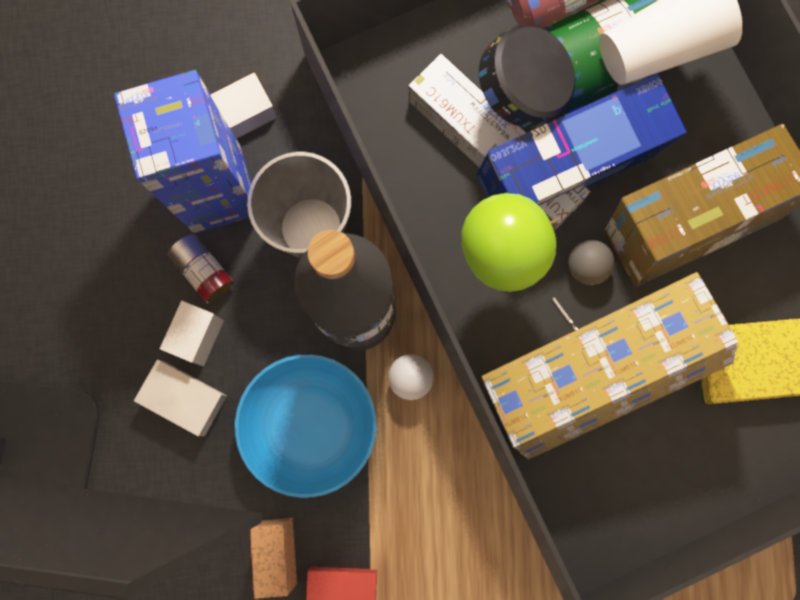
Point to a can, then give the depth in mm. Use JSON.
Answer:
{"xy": [527, 76], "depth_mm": 802}

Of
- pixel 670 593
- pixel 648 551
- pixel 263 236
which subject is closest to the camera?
pixel 670 593

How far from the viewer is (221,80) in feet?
3.103

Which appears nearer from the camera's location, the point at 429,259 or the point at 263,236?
the point at 263,236

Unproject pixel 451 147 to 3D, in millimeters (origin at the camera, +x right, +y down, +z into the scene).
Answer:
(52, -153, 929)

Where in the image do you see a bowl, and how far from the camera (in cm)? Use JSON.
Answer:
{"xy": [305, 426], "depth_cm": 88.9}

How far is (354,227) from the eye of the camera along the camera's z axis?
0.922m

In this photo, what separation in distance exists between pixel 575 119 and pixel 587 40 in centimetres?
8.3

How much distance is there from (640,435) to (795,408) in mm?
151

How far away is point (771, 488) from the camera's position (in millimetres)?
877

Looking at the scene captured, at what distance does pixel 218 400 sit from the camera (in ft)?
2.863

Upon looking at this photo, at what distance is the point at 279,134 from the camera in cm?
93.7

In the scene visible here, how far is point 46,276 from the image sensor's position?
918 millimetres

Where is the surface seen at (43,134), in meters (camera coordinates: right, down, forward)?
(-0.361, -0.168, 0.939)

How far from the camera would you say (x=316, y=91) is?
94.3cm

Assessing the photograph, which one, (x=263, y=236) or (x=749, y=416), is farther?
(x=749, y=416)

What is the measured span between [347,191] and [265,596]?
0.361 meters

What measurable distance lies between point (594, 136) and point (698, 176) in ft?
0.324

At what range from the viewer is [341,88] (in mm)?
939
